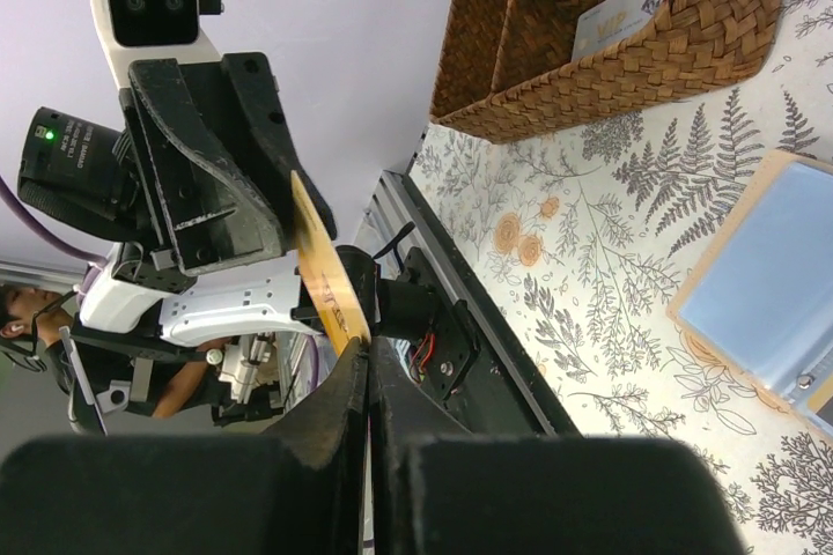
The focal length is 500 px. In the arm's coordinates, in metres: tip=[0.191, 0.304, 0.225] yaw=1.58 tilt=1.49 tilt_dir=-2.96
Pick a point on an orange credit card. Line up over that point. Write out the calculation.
Orange credit card: pixel (322, 268)
Going straight down, the gripper lands at: (796, 414)
Offset right in the image ≈ -0.029 m
Offset up in the image ≈ 0.040 m
Image right, in the arm's axes = (cos(yaw), sin(yaw)) = (cos(1.58), sin(1.58)) = (-0.009, 1.000)
Image up, in the arm's axes = (-sin(yaw), cos(yaw)) = (-1.000, -0.009)
Move = offset right × image right + offset up × image up = -0.029 × (-0.009, 1.000) + 0.040 × (-1.000, -0.009) = (-0.040, -0.029) m
New position = tip + move = (0.191, 0.304) + (-0.040, -0.029) = (0.151, 0.275) m
Distance to move = √((-0.040)² + (-0.029)²) = 0.049 m
Lined up before moving (within 0.02 m)? 0.049 ≥ 0.02, so no
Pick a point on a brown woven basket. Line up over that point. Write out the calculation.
Brown woven basket: pixel (513, 95)
Going straight down, the gripper lands at: (796, 414)
Offset right in the image ≈ -0.060 m
Offset up in the image ≈ 0.240 m
Image right, in the arm's axes = (cos(yaw), sin(yaw)) = (cos(1.58), sin(1.58)) = (-0.009, 1.000)
Image up, in the arm's axes = (-sin(yaw), cos(yaw)) = (-1.000, -0.009)
Move = offset right × image right + offset up × image up = -0.060 × (-0.009, 1.000) + 0.240 × (-1.000, -0.009) = (-0.239, -0.062) m
New position = tip + move = (0.191, 0.304) + (-0.239, -0.062) = (-0.048, 0.242) m
Distance to move = √((-0.239)² + (-0.062)²) = 0.247 m
Lined up before moving (within 0.02 m)? 0.247 ≥ 0.02, so no
